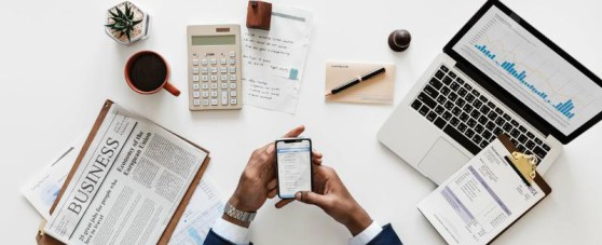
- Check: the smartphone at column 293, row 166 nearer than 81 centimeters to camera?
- no
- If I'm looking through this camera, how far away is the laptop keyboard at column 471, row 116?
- 135.6 centimeters
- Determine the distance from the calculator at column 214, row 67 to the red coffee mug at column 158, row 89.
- 12.7 centimeters
